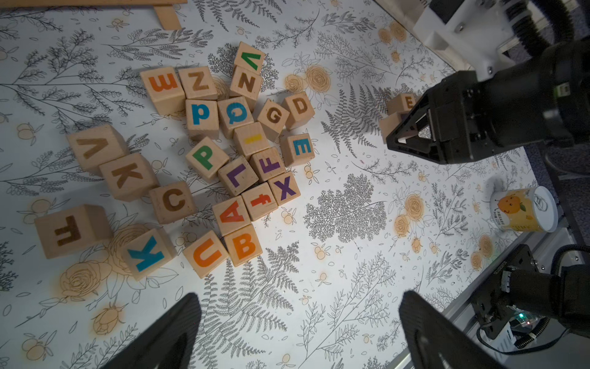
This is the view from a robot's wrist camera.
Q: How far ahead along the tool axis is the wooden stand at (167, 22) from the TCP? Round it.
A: About 22cm
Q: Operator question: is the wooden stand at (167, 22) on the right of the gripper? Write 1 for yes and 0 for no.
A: 0
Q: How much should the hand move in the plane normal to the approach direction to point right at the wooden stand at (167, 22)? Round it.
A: 15cm to the left, then 13cm up
